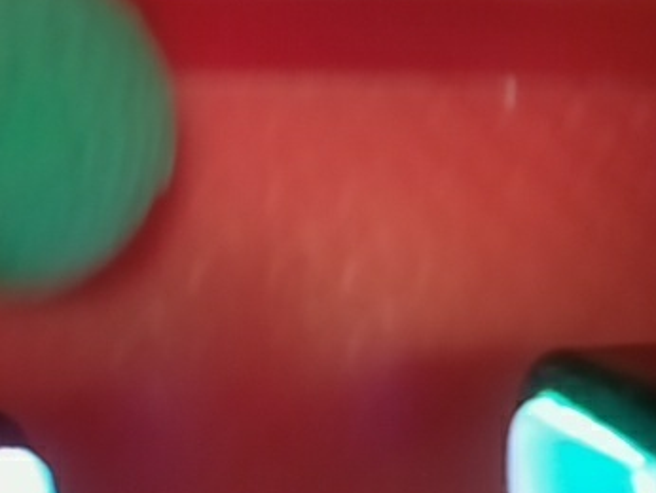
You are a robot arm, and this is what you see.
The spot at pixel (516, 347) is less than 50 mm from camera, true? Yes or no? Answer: no
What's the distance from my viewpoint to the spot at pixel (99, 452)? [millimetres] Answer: Approximately 97 mm.
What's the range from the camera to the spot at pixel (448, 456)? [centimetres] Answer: Somewhere near 10.4 cm.
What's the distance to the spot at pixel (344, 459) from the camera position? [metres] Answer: Around 0.102 m.
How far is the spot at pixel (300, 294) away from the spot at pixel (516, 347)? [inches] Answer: ~1.5 in
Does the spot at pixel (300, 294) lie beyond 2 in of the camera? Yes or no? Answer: yes
